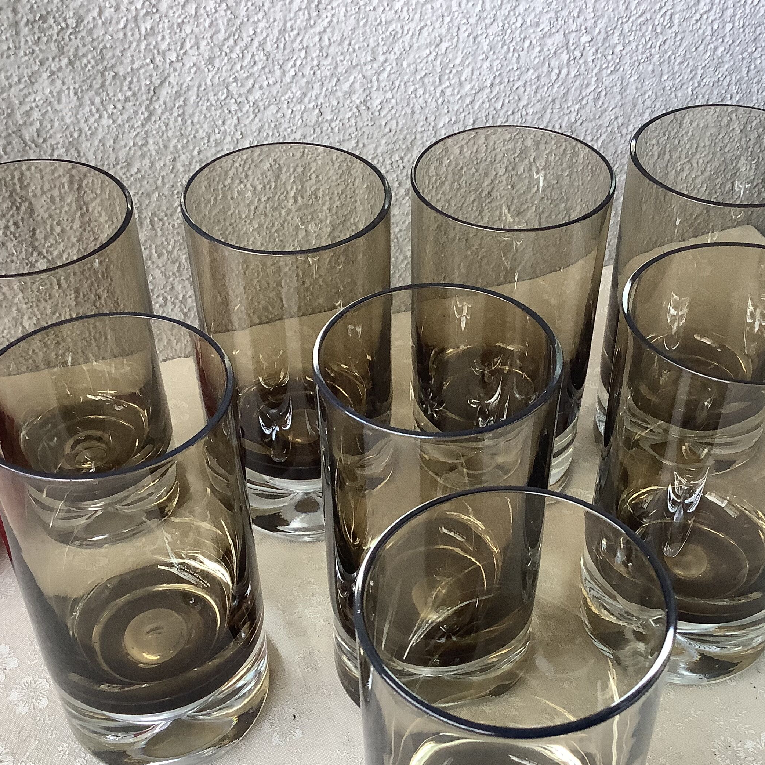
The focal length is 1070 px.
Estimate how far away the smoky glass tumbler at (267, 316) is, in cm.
41.0
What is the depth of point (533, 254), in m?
0.384
